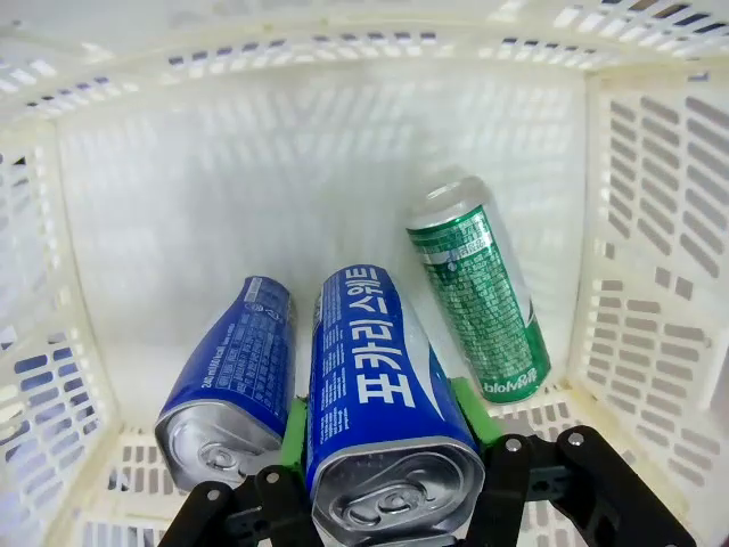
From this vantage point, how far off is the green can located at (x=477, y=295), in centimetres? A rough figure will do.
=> 22 centimetres
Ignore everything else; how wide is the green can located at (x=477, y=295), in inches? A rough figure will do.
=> 2 inches
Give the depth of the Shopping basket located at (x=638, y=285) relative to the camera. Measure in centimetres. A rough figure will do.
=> 21 centimetres
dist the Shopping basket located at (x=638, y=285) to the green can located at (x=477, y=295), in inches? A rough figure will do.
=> 4 inches
